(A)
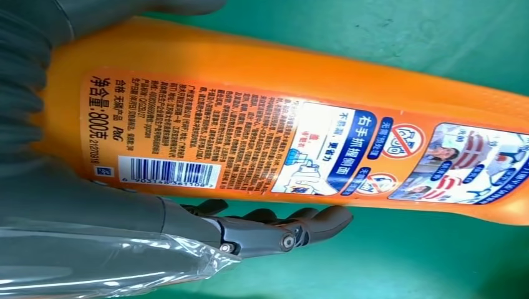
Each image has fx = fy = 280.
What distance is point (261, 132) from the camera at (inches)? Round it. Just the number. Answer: 5
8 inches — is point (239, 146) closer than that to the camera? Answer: Yes.
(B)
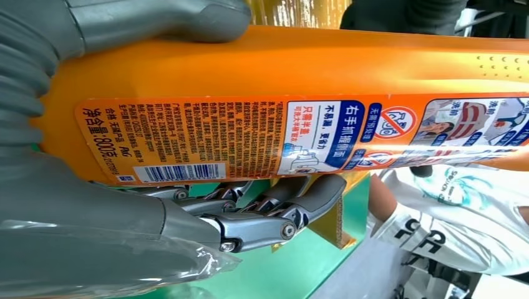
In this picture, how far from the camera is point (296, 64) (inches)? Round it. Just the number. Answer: 4
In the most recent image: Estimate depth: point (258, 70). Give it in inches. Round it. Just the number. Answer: 4
